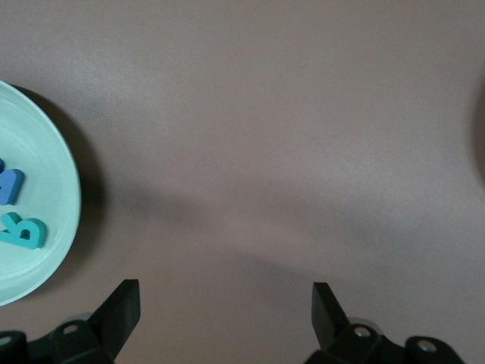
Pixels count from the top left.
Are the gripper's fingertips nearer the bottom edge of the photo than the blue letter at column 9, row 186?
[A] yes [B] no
A
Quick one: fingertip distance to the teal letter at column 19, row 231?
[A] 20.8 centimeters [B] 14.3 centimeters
A
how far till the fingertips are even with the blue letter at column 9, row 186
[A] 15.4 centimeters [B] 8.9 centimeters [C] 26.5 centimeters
B
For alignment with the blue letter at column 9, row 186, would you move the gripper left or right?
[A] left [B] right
A
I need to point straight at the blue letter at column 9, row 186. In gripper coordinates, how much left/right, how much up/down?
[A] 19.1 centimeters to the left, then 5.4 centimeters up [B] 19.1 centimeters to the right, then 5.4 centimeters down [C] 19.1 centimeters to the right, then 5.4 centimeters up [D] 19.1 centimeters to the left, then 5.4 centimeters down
A
